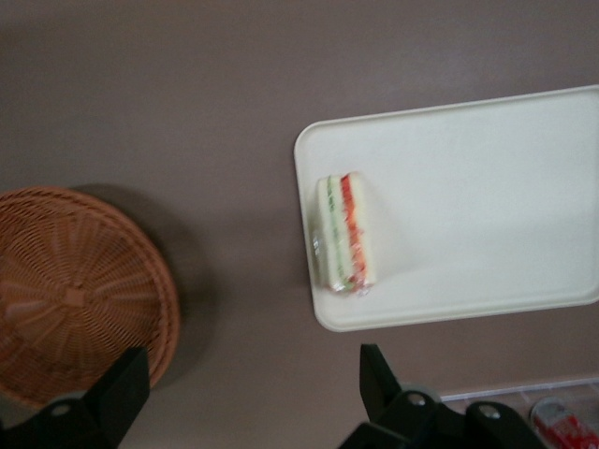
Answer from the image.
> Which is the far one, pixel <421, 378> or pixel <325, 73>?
pixel <421, 378>
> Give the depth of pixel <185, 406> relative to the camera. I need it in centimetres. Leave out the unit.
52.0
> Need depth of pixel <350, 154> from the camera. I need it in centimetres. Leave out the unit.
44.1
